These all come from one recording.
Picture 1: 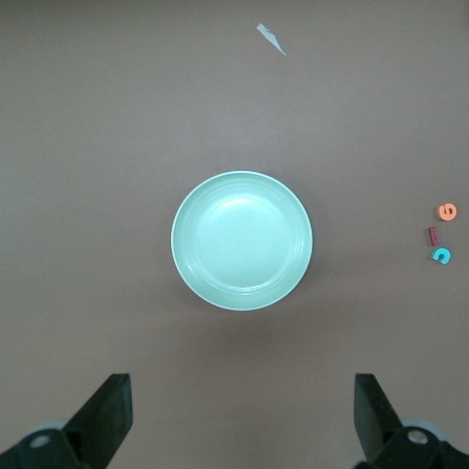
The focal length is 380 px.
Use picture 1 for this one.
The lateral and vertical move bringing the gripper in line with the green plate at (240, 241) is 1.2 inches to the left and 0.9 inches up.
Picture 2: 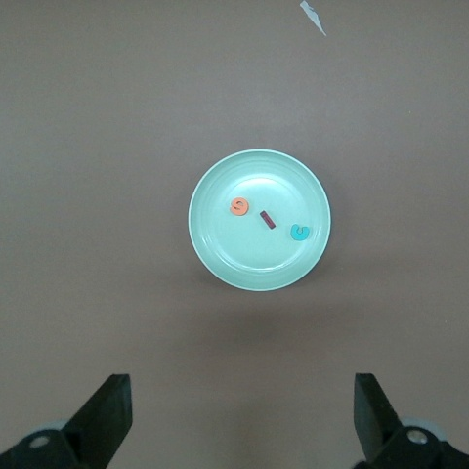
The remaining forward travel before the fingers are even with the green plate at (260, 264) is 15.4 inches.
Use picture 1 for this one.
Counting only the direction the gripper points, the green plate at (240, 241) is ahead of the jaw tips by 15.5 inches.
